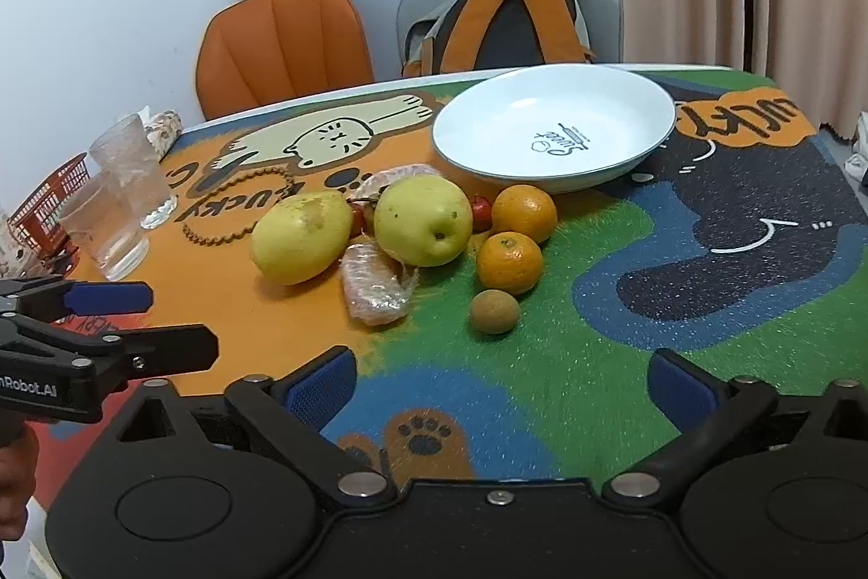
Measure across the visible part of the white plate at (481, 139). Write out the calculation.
True size ≈ 20.0 cm
Opposite edges: (431, 134), (674, 123)
Size in the image = √((674 − 431)² + (134 − 123)²) = 243 px
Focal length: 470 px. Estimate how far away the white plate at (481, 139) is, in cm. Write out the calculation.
Depth = focal length × true size / size in the image = 470 × 20.0 / 243 = 38.7 cm
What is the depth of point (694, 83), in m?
0.474
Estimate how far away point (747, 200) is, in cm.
31.6
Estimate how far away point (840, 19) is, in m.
1.219
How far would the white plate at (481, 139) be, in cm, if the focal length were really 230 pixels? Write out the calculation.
Depth = focal length × true size / size in the image = 230 × 20.0 / 243 = 18.9 cm
